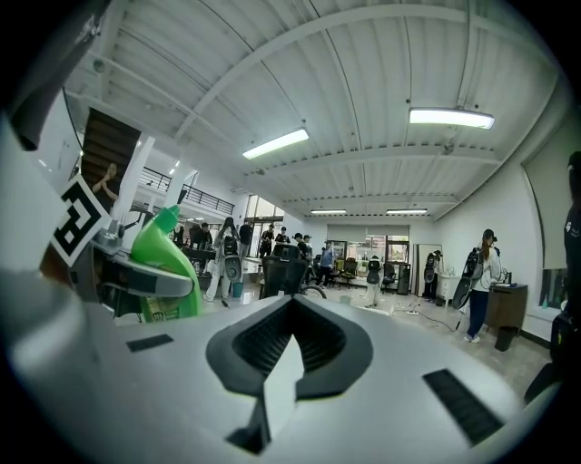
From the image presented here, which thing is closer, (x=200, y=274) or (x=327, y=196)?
(x=200, y=274)

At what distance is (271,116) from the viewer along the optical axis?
1.646 metres

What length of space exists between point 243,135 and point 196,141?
3.659 ft

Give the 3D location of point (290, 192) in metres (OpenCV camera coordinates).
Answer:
(-0.008, -1.120, 4.155)

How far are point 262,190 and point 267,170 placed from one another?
1.024 meters

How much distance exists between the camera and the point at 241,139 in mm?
2142

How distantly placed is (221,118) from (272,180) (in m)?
2.043

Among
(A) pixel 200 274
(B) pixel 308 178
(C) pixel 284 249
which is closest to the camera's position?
(C) pixel 284 249

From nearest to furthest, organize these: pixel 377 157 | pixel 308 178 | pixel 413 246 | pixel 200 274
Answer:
pixel 377 157, pixel 200 274, pixel 308 178, pixel 413 246

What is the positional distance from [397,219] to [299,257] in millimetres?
4653

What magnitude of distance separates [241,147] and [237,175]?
105.0 centimetres

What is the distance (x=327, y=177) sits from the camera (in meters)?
3.046

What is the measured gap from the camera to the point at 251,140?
2.185 meters

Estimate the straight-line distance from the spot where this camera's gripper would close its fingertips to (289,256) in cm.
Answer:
139.4

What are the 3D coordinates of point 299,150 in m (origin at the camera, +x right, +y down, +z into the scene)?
(0.146, -1.445, 2.340)

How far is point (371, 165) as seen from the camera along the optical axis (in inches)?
91.68

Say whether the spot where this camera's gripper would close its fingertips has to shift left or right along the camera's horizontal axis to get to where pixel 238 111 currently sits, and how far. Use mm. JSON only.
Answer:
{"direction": "left", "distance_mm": 760}

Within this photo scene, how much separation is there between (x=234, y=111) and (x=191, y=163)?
1.435m

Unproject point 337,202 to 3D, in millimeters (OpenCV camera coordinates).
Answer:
(1440, -821, 4129)

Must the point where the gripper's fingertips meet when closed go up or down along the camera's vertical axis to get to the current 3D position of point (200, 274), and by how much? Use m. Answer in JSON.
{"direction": "down", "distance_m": 0.843}

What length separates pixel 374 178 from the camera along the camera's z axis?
106.74 inches

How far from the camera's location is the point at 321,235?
5.299m

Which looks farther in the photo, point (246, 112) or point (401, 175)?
point (401, 175)

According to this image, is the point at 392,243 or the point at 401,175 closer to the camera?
the point at 401,175

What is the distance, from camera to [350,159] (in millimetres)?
2096

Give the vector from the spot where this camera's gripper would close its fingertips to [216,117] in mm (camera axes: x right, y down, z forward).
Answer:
(-1166, -1807, 1536)

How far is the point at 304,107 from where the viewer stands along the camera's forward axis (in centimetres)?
144.9
